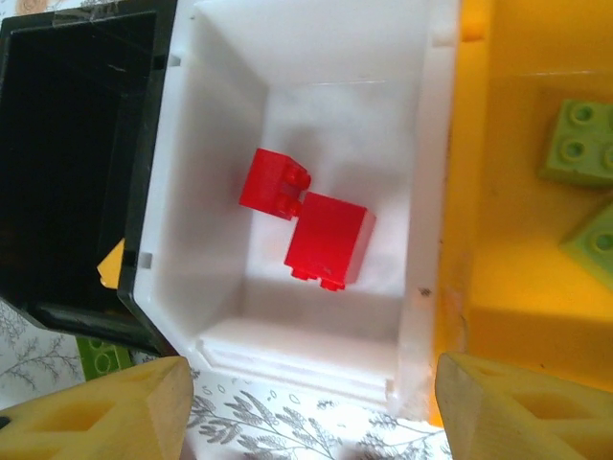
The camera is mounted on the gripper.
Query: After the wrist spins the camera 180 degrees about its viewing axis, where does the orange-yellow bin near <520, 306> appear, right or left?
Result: Left.
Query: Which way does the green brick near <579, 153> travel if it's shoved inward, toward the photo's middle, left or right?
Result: Left.
